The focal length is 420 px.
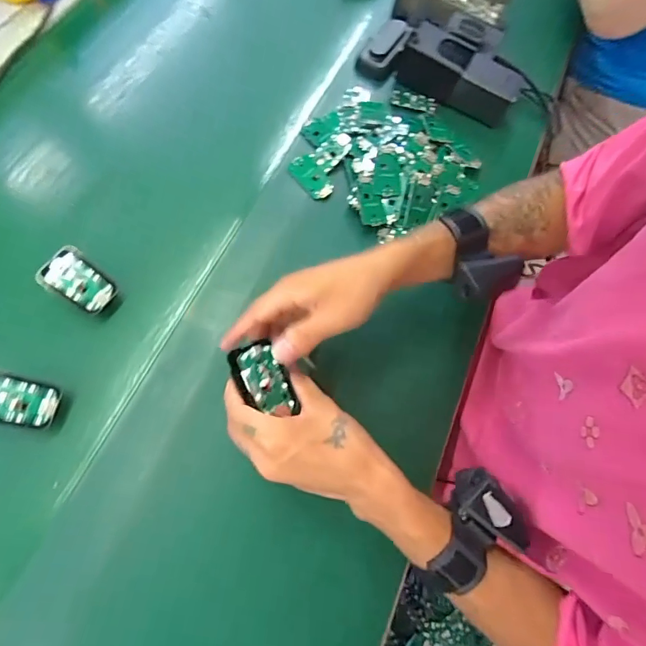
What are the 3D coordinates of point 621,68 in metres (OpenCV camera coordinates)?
(0.510, -0.438, 0.715)

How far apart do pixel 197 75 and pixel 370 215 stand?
3.064ft

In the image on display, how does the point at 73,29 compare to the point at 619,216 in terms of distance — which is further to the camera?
the point at 73,29

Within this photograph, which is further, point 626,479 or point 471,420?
point 471,420

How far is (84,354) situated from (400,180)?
2.044 ft

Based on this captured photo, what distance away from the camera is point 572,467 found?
315mm

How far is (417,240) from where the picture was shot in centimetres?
36.0

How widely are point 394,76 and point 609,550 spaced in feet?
1.894

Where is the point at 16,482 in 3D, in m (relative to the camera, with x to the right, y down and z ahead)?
(-0.433, 0.224, 0.577)

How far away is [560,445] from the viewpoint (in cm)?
33.8

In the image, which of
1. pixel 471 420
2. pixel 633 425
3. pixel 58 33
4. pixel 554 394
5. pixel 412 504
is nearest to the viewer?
pixel 633 425

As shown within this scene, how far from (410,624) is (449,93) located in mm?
799

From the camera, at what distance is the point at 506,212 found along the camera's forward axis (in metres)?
0.390

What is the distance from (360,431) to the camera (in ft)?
1.111

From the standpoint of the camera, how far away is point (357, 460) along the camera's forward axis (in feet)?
1.057

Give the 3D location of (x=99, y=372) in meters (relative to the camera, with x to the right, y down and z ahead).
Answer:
(-0.407, 0.089, 0.739)

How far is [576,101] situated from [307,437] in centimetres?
82.8

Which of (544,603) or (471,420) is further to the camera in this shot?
(471,420)

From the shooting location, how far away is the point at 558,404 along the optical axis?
0.351m

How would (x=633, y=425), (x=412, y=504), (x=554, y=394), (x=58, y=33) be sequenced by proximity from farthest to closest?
(x=58, y=33) → (x=554, y=394) → (x=412, y=504) → (x=633, y=425)

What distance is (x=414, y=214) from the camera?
49.0 cm

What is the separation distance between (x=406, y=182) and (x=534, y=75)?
0.381 metres

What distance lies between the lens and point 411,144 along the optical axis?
1.680 ft
